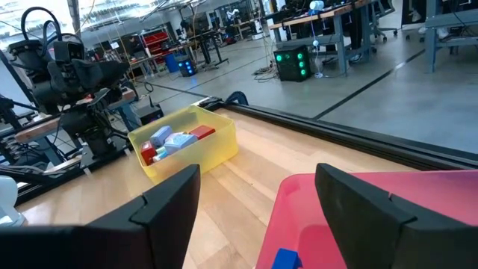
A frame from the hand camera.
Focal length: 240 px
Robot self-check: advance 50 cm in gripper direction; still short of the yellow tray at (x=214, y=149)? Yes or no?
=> no
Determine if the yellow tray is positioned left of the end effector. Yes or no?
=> yes
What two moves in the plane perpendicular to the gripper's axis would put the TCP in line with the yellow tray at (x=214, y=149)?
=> left by 5.4 cm, down by 13.2 cm
